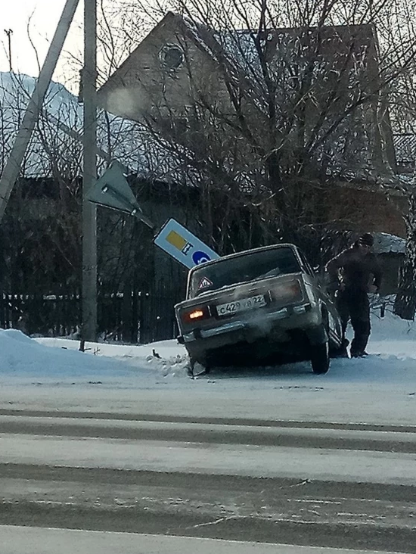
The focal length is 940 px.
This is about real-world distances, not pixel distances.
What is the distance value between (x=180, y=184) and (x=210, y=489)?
17.0m

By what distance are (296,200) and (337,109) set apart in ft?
6.57

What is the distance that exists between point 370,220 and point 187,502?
15819 millimetres

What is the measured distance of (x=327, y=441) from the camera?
682cm

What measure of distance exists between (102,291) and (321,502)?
16026 millimetres

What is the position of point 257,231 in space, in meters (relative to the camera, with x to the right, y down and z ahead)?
(1.11, -1.01, 20.97)

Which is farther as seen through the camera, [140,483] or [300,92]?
[300,92]

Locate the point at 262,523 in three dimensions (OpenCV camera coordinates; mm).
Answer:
(276, 1239, 4710)

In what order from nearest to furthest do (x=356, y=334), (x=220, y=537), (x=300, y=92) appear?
(x=220, y=537) → (x=356, y=334) → (x=300, y=92)

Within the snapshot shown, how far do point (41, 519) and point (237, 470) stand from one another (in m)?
1.47

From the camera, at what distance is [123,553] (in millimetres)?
4228

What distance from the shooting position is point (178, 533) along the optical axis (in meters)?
4.57

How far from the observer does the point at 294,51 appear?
1892cm

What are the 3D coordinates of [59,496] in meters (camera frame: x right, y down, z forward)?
(-0.84, 1.24, 5.25)

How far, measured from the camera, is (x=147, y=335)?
2073cm

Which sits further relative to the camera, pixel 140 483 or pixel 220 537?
pixel 140 483

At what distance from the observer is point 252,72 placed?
19.3 meters

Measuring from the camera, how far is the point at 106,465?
6.03 metres

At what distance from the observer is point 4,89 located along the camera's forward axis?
27.4m

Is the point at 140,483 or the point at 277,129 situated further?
the point at 277,129

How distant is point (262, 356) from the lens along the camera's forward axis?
12.1m

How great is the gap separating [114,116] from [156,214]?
110 inches

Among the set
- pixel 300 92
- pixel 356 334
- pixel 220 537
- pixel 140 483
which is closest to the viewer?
pixel 220 537
